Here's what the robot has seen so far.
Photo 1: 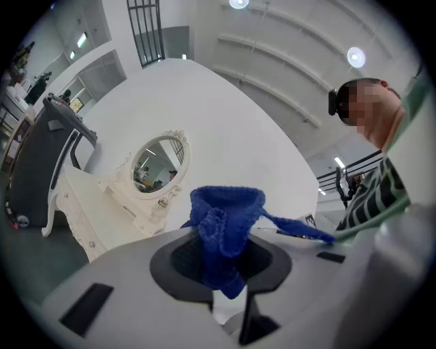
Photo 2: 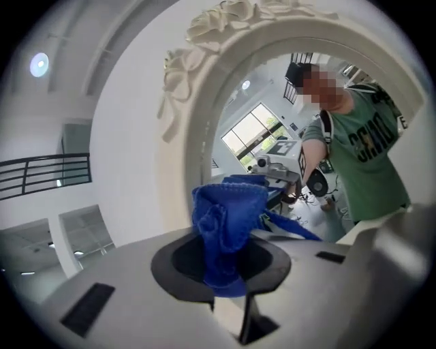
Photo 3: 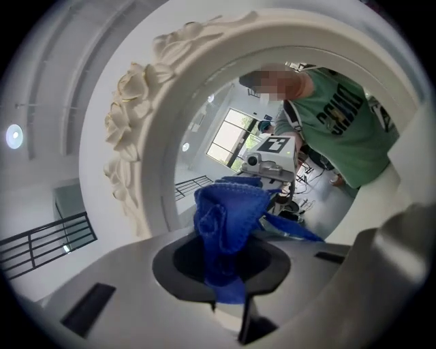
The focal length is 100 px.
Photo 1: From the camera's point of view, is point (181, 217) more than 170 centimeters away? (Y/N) N
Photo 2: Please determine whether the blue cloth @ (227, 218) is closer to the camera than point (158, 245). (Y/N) N
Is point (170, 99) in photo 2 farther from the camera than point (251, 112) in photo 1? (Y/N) N
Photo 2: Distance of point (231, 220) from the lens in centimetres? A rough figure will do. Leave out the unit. 8
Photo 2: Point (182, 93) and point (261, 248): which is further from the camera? point (182, 93)
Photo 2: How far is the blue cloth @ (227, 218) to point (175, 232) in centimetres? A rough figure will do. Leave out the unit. 5
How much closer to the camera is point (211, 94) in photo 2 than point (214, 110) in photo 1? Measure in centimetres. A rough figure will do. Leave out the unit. 114
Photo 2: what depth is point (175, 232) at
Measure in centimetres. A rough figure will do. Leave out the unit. 8
